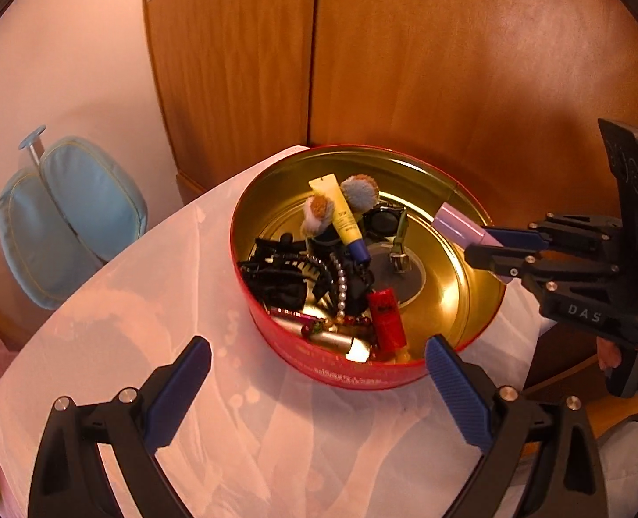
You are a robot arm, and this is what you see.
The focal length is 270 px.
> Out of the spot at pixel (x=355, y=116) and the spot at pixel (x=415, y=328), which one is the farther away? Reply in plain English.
Looks like the spot at pixel (x=355, y=116).
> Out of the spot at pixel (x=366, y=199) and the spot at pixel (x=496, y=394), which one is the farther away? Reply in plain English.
Looks like the spot at pixel (x=366, y=199).
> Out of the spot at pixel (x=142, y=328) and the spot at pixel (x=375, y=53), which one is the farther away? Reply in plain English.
Looks like the spot at pixel (x=375, y=53).
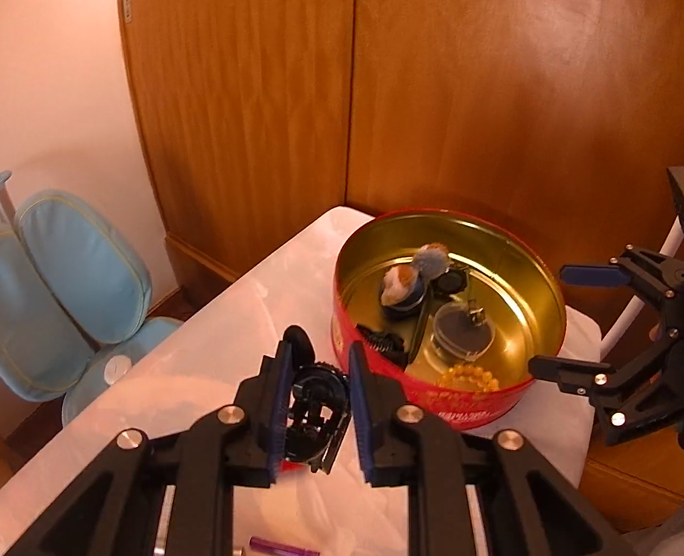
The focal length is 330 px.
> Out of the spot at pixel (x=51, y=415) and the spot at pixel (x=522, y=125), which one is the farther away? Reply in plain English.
Looks like the spot at pixel (x=51, y=415).
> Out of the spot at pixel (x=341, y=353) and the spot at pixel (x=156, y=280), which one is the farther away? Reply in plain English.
Looks like the spot at pixel (x=156, y=280).
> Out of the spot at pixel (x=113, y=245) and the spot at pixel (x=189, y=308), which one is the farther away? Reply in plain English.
Looks like the spot at pixel (x=189, y=308).
